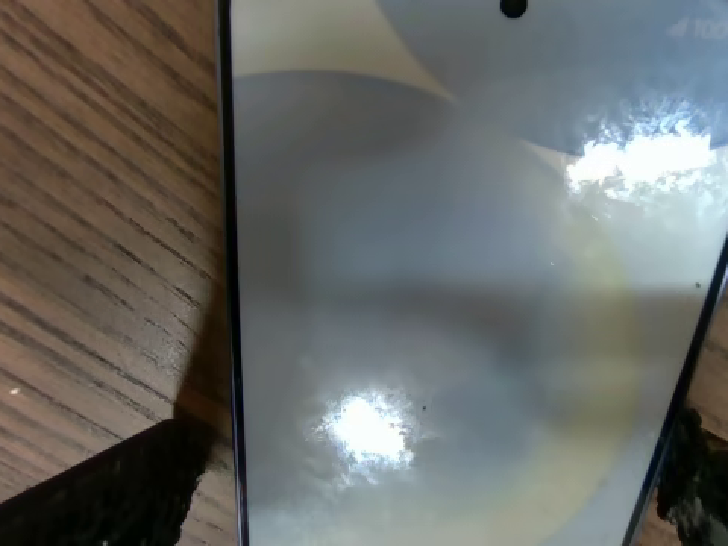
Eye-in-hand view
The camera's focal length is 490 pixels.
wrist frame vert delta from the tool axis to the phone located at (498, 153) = up by 5.7 centimetres
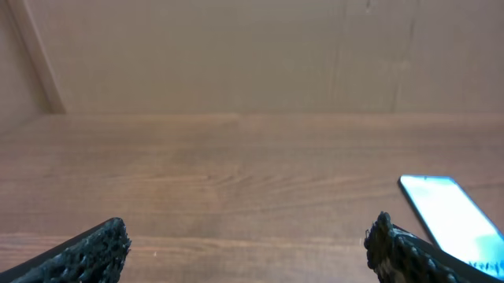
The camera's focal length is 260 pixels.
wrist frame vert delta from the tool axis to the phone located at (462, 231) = down by 14.8 centimetres
